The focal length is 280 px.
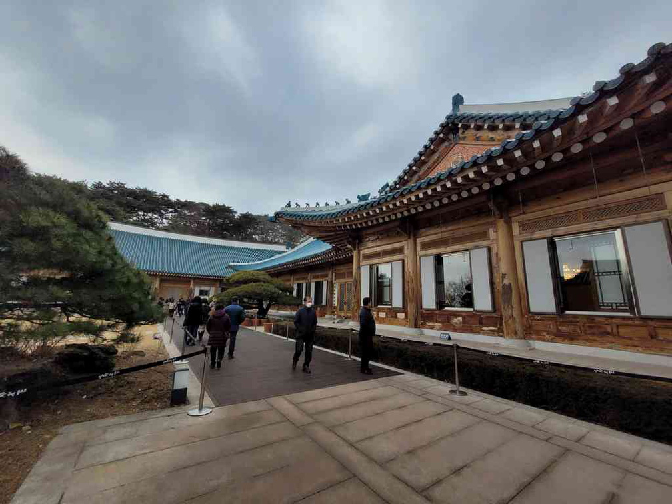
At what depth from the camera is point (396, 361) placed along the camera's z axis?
6328mm

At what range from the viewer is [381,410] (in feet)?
12.7

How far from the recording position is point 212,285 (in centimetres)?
2908

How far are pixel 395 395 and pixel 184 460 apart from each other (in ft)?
10.0

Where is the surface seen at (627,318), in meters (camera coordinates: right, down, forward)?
(4.88, 1.11, 4.67)

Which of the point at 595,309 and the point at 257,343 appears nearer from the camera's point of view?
the point at 595,309

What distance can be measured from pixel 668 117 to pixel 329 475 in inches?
259

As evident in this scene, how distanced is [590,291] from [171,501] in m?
7.07

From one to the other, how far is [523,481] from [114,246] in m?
6.09

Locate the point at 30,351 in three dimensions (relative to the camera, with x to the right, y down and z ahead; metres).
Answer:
(-5.59, 1.82, 5.09)

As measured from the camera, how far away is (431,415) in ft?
12.3

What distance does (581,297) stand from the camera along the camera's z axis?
17.8 ft

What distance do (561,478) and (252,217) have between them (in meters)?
48.3

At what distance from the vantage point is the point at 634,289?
459 cm

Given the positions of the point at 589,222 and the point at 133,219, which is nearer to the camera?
the point at 589,222

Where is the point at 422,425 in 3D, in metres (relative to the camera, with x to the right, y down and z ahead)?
(1.06, 2.13, 3.41)

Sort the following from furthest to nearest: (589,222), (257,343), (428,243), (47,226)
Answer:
(257,343) > (428,243) > (589,222) > (47,226)

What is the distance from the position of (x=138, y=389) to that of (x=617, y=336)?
817 centimetres

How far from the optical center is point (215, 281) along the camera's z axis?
96.0ft

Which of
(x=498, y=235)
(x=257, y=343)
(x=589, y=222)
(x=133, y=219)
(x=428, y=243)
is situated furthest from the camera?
(x=133, y=219)

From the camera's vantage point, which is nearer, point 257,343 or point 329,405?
point 329,405

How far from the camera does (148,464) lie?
8.32 feet

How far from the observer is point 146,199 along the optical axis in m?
42.4
